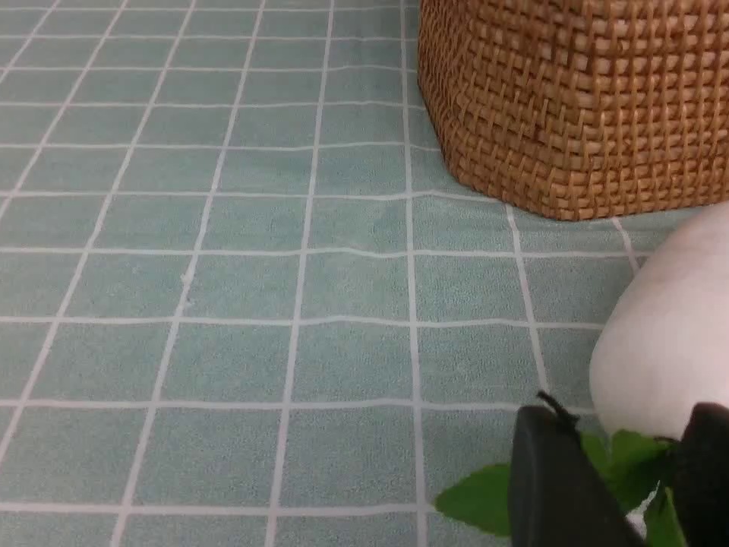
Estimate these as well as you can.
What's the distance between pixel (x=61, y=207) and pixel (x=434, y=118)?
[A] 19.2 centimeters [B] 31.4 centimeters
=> [A]
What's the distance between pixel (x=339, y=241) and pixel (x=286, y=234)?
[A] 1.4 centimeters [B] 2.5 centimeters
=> [B]
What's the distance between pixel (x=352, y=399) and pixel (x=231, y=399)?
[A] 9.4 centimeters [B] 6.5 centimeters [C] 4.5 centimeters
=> [C]
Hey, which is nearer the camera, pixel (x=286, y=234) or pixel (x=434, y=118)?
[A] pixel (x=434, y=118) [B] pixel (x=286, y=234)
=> [B]
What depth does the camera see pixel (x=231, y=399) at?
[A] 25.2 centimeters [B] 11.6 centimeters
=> [A]
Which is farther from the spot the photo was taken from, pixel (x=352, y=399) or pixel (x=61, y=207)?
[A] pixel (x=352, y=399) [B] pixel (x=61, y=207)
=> [B]
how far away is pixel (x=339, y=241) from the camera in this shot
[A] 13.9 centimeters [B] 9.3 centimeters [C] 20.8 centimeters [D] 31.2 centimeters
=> [D]
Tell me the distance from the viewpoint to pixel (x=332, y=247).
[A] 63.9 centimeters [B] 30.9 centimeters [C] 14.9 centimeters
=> [B]
